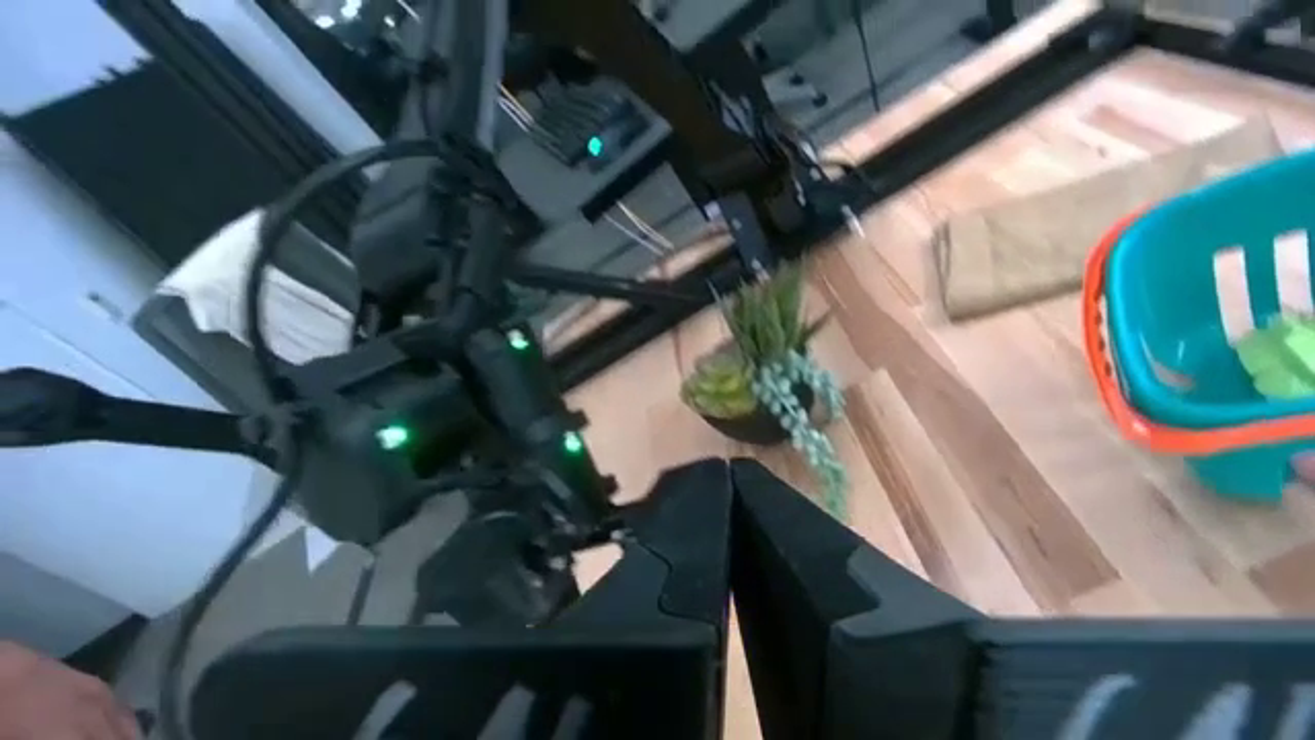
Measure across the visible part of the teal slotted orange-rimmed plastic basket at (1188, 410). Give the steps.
True span ≈ 15.2 cm
Edges: (1198, 190), (1198, 475)
Span in pixels = 475 − 190 = 285 px
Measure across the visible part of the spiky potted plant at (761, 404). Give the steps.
True span ≈ 10.2 cm
Edges: (707, 421), (835, 383)
Span in pixels = √((835 − 707)² + (421 − 383)²) = 134 px
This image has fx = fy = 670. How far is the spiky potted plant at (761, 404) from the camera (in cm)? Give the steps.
Depth = focal length × true span ÷ span in pixels = 670 × 10.2 ÷ 134 = 51.0 cm
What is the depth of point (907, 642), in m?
0.04
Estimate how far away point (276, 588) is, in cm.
291.9
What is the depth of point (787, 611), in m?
0.07
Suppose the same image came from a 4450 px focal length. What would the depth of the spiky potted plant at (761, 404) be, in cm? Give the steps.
Depth = focal length × true span ÷ span in pixels = 4450 × 10.2 ÷ 134 = 338.7 cm
